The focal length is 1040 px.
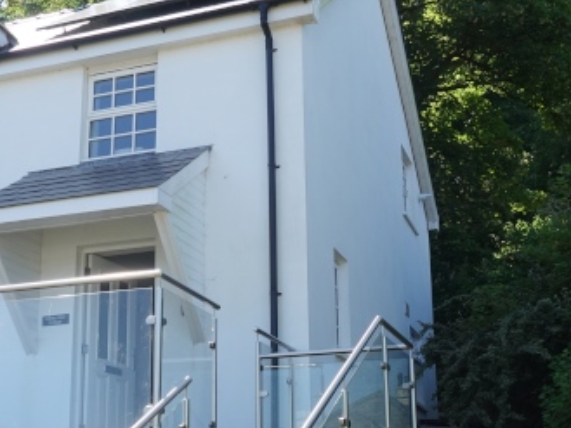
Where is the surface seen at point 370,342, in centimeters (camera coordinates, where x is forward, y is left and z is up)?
(976, -79, -120)

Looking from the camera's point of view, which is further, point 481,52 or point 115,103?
point 481,52

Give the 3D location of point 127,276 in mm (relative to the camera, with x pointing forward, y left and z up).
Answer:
(9195, 1405, -555)

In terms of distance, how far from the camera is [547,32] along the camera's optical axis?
1054 inches

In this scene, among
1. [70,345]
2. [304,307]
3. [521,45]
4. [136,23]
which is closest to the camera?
[70,345]

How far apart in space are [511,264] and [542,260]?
3039 millimetres

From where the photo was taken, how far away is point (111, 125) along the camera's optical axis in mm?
13973

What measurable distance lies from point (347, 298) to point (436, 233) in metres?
14.3

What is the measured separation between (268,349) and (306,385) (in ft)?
3.99

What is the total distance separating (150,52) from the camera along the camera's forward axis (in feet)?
45.5

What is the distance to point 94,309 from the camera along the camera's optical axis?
9.25 metres

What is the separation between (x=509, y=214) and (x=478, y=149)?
2.37m

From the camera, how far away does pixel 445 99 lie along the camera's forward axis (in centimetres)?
3087

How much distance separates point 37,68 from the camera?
14.4m

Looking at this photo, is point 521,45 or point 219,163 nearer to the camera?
point 219,163

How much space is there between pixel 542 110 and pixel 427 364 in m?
15.5

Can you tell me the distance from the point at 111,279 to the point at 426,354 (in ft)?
29.3

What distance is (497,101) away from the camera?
32.1 metres

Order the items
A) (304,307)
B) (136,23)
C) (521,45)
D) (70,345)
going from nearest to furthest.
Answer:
1. (70,345)
2. (304,307)
3. (136,23)
4. (521,45)

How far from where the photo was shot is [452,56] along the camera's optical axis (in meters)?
28.9

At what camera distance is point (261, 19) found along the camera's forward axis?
1319 cm

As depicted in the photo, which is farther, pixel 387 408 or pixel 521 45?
pixel 521 45

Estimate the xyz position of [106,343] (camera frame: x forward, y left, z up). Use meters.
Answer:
(9.04, 1.57, -1.14)
